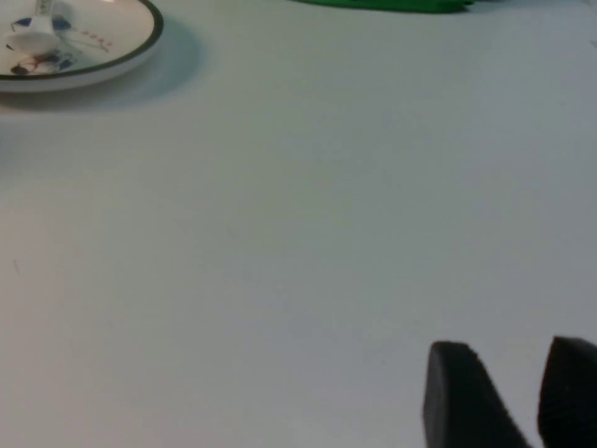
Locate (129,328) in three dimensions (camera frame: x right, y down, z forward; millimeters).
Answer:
(-77, 48, 259)

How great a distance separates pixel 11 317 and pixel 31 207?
78 mm

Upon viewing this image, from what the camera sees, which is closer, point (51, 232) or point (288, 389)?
point (288, 389)

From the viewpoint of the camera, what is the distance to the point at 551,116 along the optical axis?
1.463 feet

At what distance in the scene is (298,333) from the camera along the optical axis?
0.873 ft

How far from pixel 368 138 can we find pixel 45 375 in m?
0.255

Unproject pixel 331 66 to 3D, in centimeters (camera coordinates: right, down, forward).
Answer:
(2.8, -13.2, 47.5)

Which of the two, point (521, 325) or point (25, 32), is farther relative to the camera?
point (25, 32)

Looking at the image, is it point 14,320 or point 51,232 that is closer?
point 14,320

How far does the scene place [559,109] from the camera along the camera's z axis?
45.4 centimetres

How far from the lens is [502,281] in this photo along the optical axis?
30.4 centimetres

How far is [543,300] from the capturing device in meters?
0.296

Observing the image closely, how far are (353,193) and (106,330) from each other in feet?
0.549

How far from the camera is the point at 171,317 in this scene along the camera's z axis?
0.874 feet

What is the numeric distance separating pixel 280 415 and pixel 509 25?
0.499 m

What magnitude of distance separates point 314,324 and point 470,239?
115 mm

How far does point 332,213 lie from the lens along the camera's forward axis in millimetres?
334

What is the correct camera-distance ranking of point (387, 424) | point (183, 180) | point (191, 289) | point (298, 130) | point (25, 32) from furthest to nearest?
point (25, 32), point (298, 130), point (183, 180), point (191, 289), point (387, 424)

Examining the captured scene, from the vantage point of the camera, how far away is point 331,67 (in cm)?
47.5

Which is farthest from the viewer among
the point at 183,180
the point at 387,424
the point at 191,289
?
the point at 183,180

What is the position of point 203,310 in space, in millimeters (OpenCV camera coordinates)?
(-46, 42, 271)

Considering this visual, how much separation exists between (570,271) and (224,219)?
7.73 inches

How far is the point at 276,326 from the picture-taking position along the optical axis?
26.8 cm
